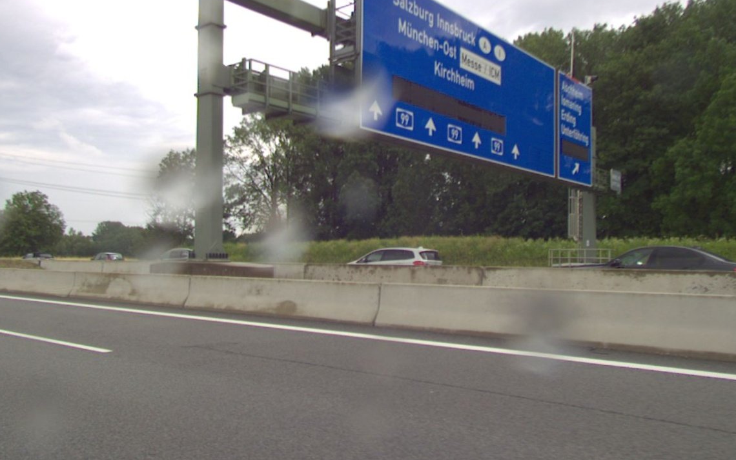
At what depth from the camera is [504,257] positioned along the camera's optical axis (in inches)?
2094

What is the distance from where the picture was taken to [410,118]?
2400 cm

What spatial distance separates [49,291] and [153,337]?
11.5 meters

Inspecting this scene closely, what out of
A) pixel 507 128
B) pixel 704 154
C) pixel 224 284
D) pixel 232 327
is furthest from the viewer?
pixel 704 154

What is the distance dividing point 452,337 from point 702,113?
64984 mm

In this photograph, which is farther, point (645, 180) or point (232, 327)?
point (645, 180)

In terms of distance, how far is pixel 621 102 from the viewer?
69.2m

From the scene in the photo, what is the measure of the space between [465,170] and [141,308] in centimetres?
6673

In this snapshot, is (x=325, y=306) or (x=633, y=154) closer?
(x=325, y=306)

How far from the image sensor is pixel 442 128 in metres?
25.7

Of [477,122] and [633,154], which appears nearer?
[477,122]

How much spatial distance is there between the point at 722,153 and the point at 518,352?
6272 centimetres

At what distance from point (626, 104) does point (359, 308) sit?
6411 cm

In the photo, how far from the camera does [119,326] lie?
40.4 ft

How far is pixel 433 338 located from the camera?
10.8 m

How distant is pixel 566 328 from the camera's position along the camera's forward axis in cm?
999

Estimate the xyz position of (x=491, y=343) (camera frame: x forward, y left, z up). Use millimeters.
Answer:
(10222, -1929, -1741)

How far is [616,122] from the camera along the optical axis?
68697mm

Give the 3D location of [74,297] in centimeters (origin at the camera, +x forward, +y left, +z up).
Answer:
(1923, 904, -202)

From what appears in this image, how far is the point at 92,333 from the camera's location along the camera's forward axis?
11213mm

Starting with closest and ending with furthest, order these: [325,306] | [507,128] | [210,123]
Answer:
[325,306]
[210,123]
[507,128]

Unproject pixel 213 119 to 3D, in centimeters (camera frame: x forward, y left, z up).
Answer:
(1875, 457, 315)

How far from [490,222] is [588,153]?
127 feet
